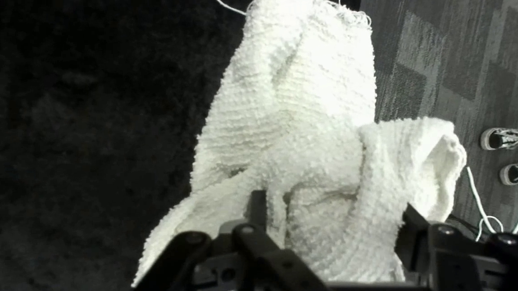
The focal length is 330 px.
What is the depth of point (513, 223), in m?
1.753
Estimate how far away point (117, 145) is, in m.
0.179
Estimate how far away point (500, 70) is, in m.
1.694
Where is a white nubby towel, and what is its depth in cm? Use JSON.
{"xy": [322, 90], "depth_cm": 20.7}
